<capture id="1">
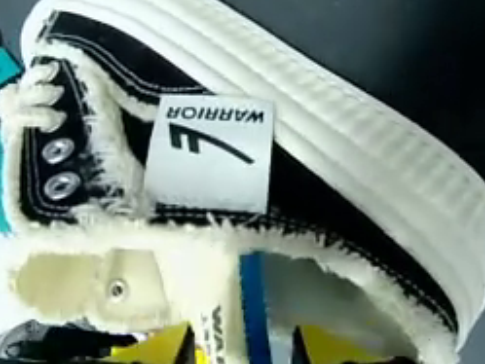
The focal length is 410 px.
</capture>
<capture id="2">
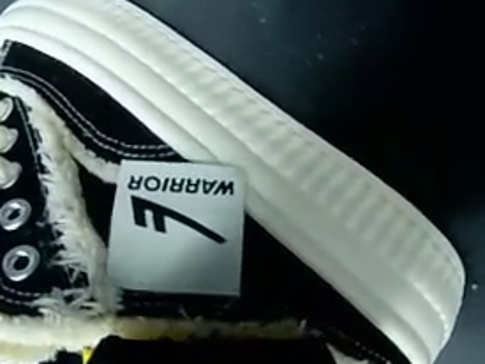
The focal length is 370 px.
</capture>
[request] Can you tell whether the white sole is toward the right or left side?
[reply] Right.
